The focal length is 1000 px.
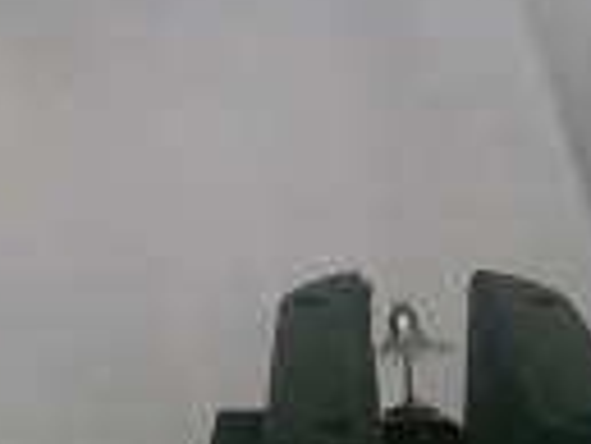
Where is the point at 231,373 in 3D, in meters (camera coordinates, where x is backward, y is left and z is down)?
(-0.152, 0.010, 0.023)

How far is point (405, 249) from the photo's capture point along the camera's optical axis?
159mm

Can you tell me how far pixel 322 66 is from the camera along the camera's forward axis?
6.75 inches

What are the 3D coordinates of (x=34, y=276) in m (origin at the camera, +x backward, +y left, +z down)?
(-0.158, 0.041, 0.009)

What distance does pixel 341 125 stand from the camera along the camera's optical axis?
0.17 metres

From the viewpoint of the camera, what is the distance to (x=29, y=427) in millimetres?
149

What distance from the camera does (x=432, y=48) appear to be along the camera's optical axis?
0.568 feet

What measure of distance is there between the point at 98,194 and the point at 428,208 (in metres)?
0.05

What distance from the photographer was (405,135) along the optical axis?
0.548ft

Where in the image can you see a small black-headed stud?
(414, 432)

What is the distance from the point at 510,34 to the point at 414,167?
31 mm

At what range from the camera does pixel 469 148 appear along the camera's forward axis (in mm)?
166

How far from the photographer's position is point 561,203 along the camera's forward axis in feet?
0.53

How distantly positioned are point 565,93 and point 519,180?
18mm
